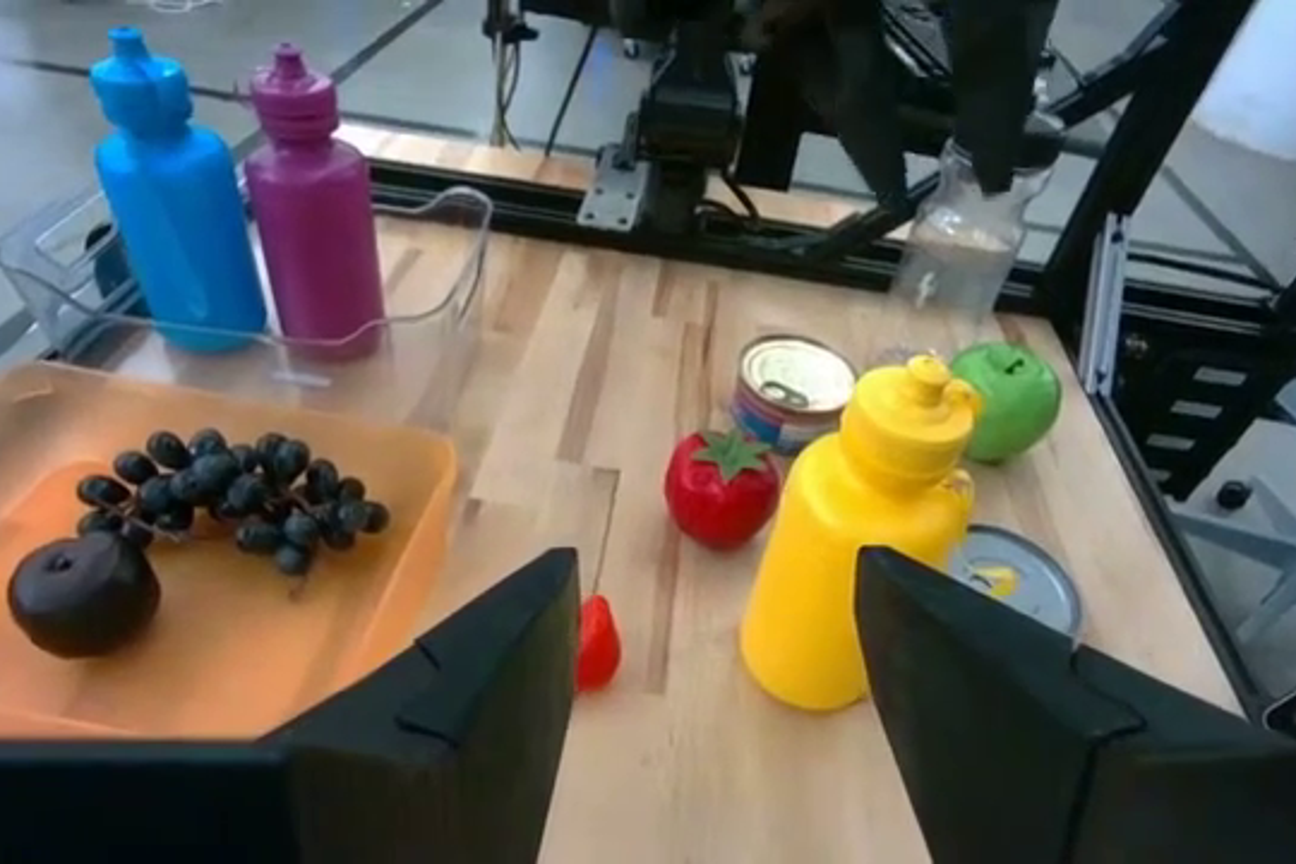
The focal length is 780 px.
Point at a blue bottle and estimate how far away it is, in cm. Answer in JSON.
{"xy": [171, 190], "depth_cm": 45.6}
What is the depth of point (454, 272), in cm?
65.2
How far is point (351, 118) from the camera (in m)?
3.06
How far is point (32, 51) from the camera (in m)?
3.17
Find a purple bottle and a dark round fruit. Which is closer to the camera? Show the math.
Purple bottle: pixel (313, 202), depth ≈ 47.4 cm
Dark round fruit: pixel (75, 594), depth ≈ 33.9 cm
Compare the depths: 33.9 < 47.4
Answer: dark round fruit
